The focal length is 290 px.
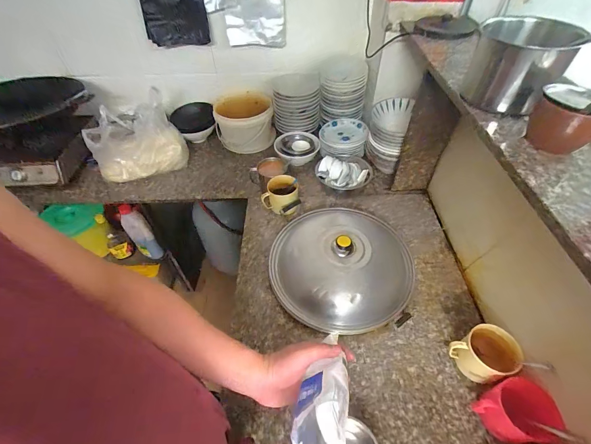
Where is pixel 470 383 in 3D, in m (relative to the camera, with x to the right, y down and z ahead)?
(0.383, 0.354, 0.641)

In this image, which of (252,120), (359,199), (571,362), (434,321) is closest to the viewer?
(571,362)

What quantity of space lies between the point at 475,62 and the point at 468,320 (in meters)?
0.572

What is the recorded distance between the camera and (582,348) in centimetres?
53.5

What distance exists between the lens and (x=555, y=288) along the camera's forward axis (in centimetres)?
61.9

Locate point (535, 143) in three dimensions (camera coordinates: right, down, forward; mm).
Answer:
(375, -123, 458)

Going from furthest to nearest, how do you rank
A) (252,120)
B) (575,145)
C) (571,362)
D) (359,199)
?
1. (252,120)
2. (359,199)
3. (571,362)
4. (575,145)

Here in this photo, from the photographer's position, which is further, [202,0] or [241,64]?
[241,64]

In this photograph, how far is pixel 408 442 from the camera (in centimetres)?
56.9

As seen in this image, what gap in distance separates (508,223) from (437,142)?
0.293 metres

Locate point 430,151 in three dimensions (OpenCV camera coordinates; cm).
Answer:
(41.2, -21.4, 89.1)

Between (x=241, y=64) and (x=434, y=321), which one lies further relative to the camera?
(x=241, y=64)

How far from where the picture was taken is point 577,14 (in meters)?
0.946

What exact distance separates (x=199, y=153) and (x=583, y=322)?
1275 mm

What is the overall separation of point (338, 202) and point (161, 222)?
30.03 inches

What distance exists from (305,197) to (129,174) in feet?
2.158

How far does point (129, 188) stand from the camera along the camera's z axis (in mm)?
1087

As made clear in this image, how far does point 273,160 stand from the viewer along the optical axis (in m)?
1.035

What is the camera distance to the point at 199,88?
4.101ft

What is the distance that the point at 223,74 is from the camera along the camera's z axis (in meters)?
1.216

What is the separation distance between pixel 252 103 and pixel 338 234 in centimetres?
78.9

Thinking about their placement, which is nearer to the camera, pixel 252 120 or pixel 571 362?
pixel 571 362

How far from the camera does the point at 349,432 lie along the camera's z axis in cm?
56.1
